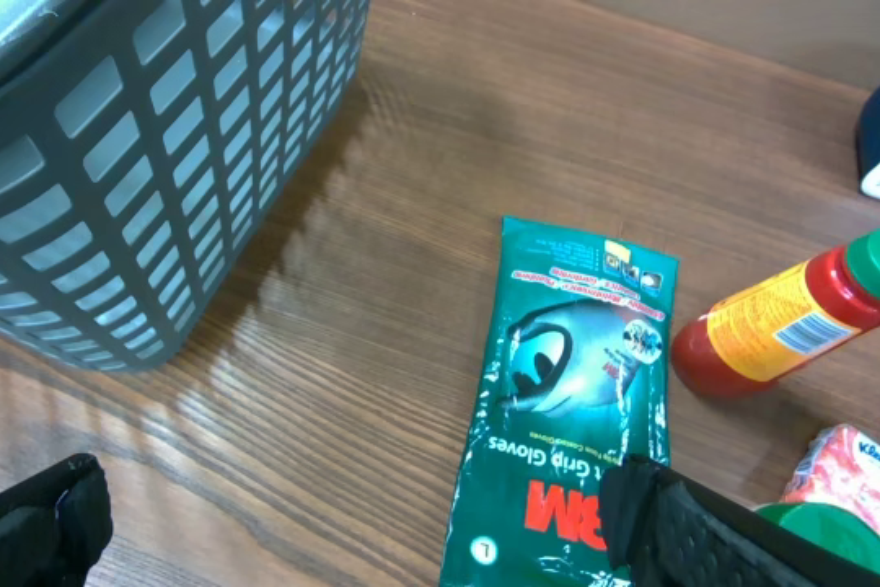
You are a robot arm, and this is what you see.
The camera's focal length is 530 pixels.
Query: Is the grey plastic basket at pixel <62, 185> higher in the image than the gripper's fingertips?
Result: yes
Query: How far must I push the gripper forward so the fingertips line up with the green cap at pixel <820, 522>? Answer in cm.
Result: 11.8
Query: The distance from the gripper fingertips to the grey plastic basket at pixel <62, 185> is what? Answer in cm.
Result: 13.7
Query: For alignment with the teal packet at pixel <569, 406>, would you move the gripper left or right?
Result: right
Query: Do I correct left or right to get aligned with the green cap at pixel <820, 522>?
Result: right
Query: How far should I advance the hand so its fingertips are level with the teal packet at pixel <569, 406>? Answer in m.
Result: 0.215
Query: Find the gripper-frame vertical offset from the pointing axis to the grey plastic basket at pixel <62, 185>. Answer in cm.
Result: 3.0 up
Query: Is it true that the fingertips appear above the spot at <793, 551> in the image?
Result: yes
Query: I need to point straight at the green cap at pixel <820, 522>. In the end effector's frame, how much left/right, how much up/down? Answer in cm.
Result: 23.4 right and 14.9 down
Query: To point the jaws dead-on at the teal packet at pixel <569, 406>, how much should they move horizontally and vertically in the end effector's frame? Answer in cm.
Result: 13.9 right and 15.2 down
